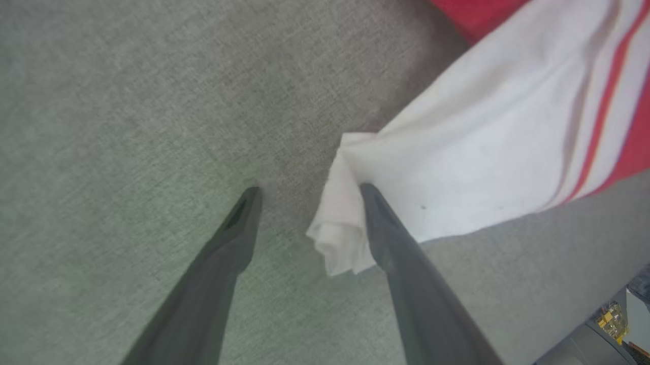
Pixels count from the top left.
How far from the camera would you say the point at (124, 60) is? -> 92 mm
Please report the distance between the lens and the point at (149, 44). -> 92 mm
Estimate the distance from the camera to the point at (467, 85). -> 101 mm
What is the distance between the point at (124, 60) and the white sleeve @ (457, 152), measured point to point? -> 140 mm
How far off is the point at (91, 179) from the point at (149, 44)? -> 58 mm
